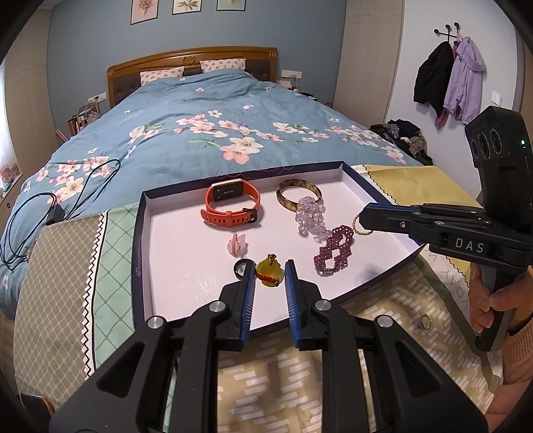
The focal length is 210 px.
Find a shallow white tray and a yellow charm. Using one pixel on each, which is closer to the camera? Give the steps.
Shallow white tray: at (184, 263), depth ≈ 18.6 cm
Yellow charm: at (269, 271), depth ≈ 12.5 cm
Comparison: 12.5 < 18.6
Closer: yellow charm
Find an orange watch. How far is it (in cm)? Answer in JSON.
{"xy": [219, 191], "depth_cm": 24.8}
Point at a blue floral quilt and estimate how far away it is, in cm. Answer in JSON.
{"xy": [200, 136], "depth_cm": 51.9}
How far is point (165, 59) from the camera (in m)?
1.38
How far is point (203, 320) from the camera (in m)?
0.07
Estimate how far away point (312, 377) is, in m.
0.12
